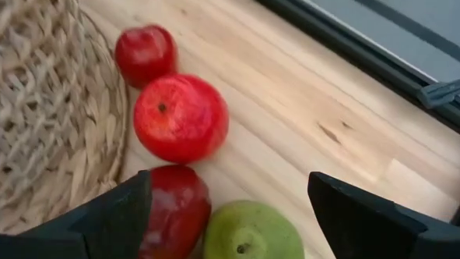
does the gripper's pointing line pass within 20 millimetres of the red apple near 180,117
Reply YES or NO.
NO
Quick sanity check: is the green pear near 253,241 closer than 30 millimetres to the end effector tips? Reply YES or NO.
NO
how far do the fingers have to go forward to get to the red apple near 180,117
8.9 centimetres
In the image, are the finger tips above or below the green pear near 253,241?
above
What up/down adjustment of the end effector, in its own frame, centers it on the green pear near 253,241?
6.1 centimetres down
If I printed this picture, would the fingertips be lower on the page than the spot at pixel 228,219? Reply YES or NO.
NO
